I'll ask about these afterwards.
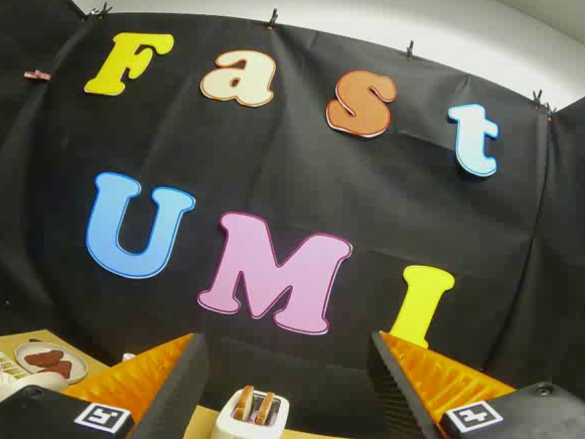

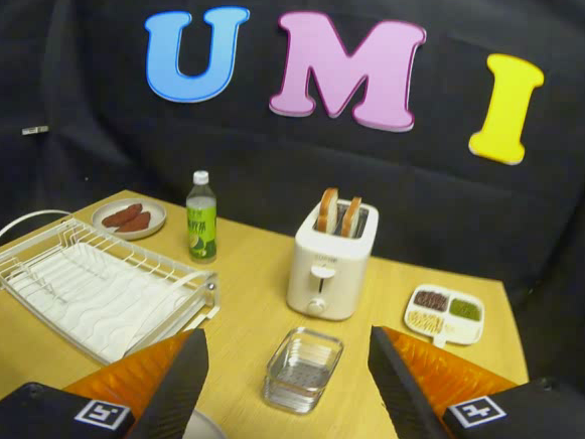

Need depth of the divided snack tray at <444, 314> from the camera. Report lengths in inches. 20.4
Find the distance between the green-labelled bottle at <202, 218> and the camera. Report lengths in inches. 24.5
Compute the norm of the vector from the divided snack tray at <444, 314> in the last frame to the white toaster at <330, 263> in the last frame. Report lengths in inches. 9.6
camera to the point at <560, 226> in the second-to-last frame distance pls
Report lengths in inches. 30.2
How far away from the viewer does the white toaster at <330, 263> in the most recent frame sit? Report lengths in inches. 19.1
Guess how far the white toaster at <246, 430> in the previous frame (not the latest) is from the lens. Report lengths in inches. 17.7
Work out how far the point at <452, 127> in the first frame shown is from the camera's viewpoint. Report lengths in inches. 34.2
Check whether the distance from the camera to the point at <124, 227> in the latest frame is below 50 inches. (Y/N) Y
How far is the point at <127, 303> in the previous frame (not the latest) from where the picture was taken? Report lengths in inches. 31.8
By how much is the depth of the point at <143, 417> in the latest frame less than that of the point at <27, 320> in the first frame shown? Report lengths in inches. 28.8
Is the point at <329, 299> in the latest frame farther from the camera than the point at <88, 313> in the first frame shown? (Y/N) N
